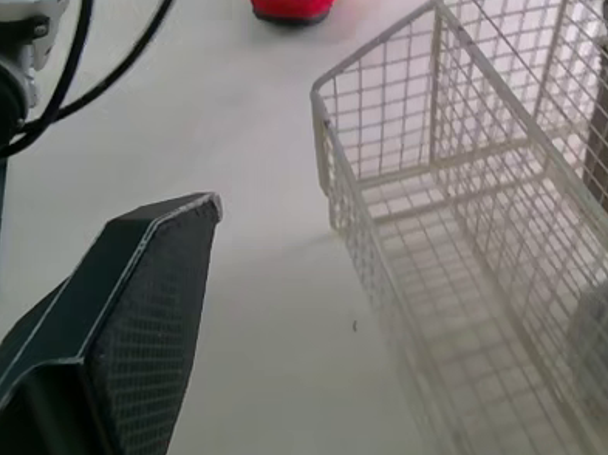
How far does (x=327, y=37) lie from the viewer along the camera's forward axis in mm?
495

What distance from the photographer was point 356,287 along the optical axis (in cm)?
34.6

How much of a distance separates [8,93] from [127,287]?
23.0 centimetres

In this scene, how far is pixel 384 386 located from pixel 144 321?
25.0 cm

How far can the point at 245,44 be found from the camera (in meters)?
0.497

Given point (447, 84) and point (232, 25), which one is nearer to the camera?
point (447, 84)

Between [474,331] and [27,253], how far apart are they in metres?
0.267

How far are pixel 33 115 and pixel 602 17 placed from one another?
379 mm

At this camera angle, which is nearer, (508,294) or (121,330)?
(121,330)

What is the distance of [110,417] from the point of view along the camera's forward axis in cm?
6.7

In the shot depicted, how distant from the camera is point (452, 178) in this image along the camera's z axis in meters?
0.368

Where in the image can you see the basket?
(505, 209)

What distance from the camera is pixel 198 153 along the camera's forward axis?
41.9cm

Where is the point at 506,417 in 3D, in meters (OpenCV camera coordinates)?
(0.098, 0.092, 0.291)

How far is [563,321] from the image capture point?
31.3 centimetres

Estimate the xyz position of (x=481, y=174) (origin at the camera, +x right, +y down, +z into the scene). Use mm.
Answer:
(109, -33, 363)

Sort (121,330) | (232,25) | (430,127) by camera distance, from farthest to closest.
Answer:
(232,25)
(430,127)
(121,330)

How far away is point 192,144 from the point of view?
42.6cm
